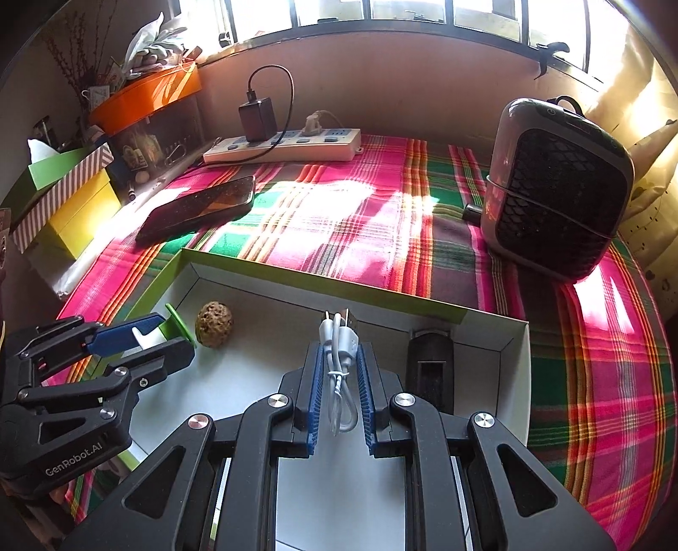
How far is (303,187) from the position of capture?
27.9 cm

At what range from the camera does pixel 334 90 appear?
1.247ft

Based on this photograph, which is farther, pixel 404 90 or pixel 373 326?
pixel 404 90

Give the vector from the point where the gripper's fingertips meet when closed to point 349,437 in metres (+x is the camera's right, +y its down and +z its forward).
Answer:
(0.006, 0.042, -0.010)

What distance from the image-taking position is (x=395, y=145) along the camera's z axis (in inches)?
13.83

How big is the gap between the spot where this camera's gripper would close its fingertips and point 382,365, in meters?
0.03

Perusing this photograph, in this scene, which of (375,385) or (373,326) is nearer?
(375,385)

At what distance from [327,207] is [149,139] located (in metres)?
0.43

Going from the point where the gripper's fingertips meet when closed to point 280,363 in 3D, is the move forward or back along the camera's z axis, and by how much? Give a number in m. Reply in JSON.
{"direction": "forward", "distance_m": 0.020}

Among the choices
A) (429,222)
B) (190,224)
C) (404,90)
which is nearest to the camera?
(429,222)

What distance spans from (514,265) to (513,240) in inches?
1.07

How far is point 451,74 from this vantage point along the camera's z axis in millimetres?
296

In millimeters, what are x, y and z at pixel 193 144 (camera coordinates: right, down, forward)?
(-324, -317, 463)

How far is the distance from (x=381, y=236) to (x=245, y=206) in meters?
0.14

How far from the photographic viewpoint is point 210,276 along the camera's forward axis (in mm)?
192

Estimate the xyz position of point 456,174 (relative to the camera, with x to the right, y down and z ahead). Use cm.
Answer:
(15.1, -13.9, 28.4)

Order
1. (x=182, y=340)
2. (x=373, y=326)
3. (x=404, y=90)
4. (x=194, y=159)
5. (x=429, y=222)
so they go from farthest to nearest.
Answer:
1. (x=194, y=159)
2. (x=404, y=90)
3. (x=429, y=222)
4. (x=373, y=326)
5. (x=182, y=340)

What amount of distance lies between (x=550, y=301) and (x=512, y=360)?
87mm

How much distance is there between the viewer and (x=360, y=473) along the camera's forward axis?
0.11m

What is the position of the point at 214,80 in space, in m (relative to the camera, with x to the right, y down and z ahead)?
(-0.269, -0.452, 0.396)

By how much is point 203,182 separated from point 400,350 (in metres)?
0.36

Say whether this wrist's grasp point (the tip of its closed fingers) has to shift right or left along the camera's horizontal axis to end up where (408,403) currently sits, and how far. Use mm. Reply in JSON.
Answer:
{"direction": "right", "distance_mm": 22}

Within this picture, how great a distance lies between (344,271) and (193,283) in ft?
0.41

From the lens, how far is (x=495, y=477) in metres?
0.04

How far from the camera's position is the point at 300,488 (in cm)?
10.2

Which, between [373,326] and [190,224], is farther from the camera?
[190,224]

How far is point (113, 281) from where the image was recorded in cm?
22.1
